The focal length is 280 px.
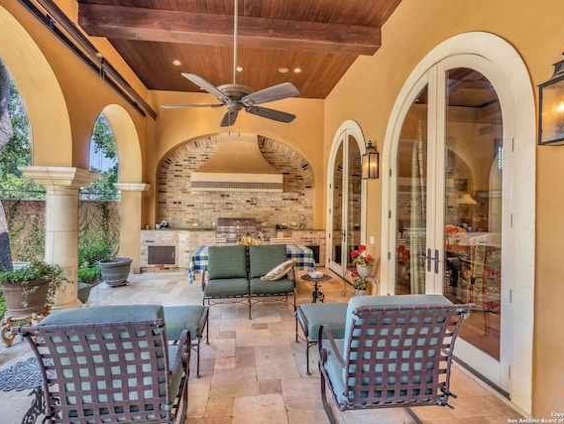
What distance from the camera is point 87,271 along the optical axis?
501 centimetres

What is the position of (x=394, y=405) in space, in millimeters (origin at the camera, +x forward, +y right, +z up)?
(1595, 637, -1103)

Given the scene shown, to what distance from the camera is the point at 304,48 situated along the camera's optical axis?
4.17 m

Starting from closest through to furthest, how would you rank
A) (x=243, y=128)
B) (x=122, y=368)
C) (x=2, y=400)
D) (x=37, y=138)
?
(x=122, y=368) < (x=2, y=400) < (x=37, y=138) < (x=243, y=128)

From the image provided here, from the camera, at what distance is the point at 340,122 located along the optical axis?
19.4 ft

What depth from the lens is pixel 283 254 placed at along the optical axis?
396 centimetres

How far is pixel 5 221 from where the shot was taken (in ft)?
13.5

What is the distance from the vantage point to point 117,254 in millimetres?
6146

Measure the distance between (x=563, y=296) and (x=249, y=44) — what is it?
4383mm

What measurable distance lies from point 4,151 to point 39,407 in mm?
4498

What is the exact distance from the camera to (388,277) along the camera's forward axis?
3828mm

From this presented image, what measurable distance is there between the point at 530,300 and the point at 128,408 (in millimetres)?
2583

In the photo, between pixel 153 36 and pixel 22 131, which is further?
pixel 22 131

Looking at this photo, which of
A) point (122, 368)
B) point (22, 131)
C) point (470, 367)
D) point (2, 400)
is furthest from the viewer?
point (22, 131)

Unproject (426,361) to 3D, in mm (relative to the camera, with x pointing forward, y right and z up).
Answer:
(1597, 823, -852)

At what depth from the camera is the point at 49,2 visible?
2922mm

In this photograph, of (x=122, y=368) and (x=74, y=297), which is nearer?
(x=122, y=368)

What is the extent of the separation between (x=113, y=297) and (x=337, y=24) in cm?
546

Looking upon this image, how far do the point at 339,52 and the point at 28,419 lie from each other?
5.15m

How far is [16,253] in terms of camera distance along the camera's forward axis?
4.48 metres

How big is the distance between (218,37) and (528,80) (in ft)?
11.8

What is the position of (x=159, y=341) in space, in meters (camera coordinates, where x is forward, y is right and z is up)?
(1.37, -0.62, -0.65)

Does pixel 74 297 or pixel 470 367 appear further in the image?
pixel 74 297
